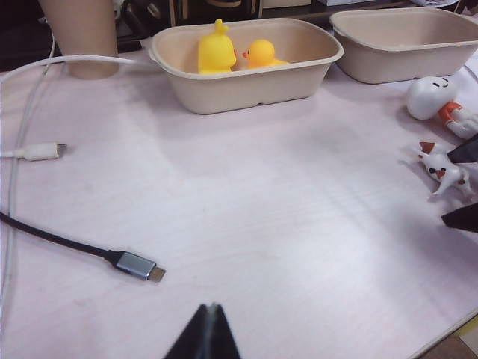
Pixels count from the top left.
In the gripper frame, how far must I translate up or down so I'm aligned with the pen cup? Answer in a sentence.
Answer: To bring the jaws onto the pen cup vertically in the wrist view, the gripper should travel 4.4 cm up.
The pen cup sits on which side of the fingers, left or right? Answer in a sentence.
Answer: Relative to the gripper, the pen cup is on the left.
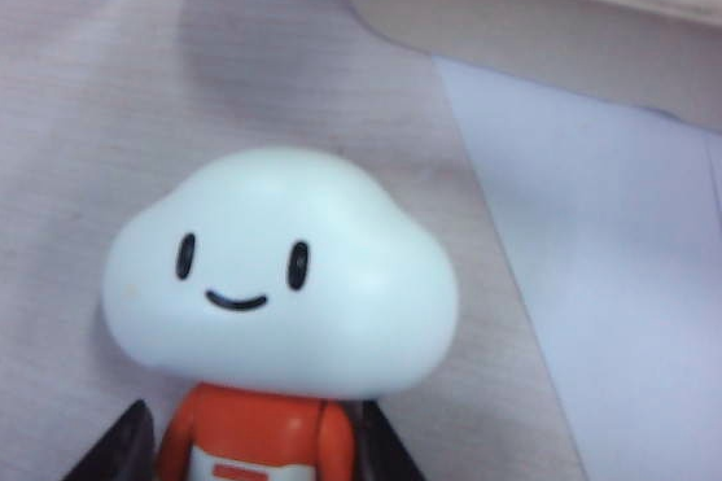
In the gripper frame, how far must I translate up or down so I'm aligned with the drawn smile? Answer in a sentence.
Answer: To bring the jaws onto the drawn smile vertically in the wrist view, the gripper should travel 2.2 cm up.
